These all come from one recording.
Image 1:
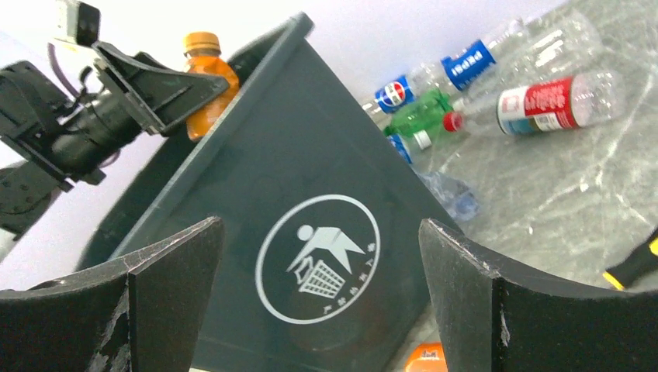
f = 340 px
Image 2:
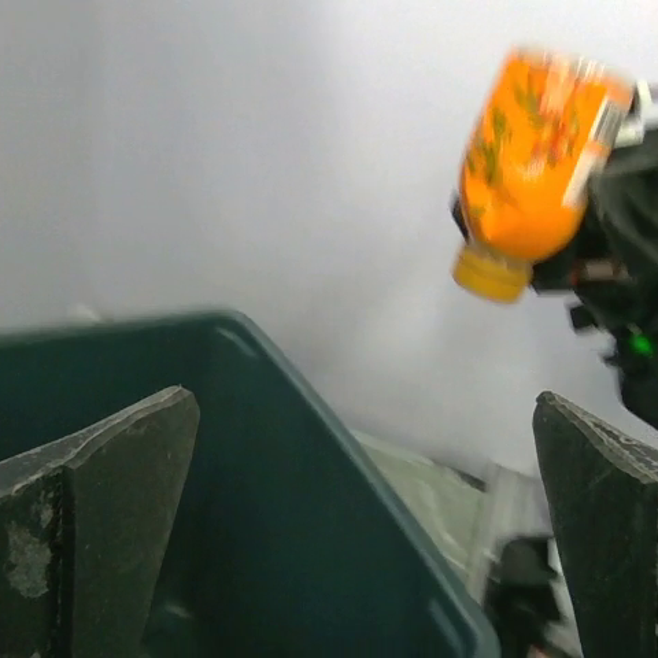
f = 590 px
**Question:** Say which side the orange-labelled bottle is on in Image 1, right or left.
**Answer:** right

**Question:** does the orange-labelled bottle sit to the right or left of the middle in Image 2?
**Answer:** right

